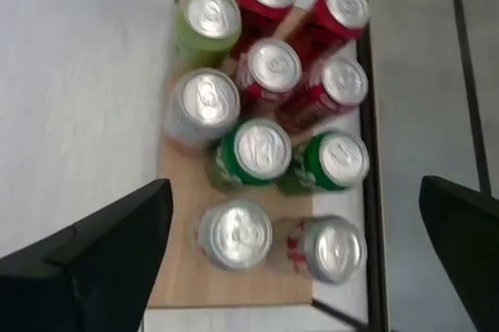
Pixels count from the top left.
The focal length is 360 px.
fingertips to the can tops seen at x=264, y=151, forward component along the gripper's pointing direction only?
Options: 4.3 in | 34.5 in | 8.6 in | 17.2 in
8.6 in
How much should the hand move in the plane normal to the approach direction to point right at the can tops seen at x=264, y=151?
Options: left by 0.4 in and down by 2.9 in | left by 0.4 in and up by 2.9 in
left by 0.4 in and down by 2.9 in
